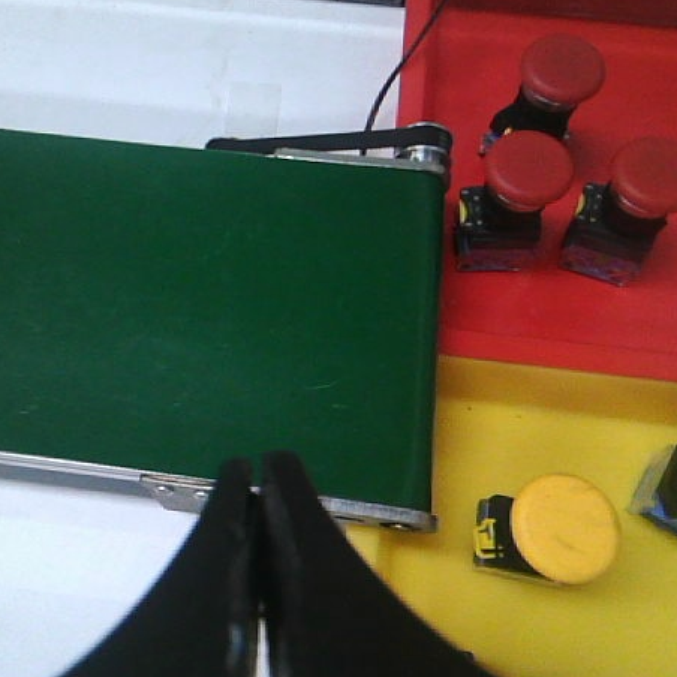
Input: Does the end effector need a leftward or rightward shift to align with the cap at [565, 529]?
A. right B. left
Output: A. right
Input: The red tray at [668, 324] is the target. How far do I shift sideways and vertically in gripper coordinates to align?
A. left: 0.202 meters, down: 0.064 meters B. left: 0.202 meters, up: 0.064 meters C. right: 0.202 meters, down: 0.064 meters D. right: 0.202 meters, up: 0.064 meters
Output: C. right: 0.202 meters, down: 0.064 meters
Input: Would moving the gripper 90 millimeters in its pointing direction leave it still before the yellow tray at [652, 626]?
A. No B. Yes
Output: B. Yes
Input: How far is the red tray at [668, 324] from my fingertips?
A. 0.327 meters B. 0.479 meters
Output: A. 0.327 meters
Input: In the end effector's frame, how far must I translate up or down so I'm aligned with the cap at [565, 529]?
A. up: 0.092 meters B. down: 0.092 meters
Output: B. down: 0.092 meters
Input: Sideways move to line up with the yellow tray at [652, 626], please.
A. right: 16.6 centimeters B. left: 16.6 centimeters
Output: A. right: 16.6 centimeters
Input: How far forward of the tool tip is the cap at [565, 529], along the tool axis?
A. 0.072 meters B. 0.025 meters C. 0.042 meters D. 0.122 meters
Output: D. 0.122 meters
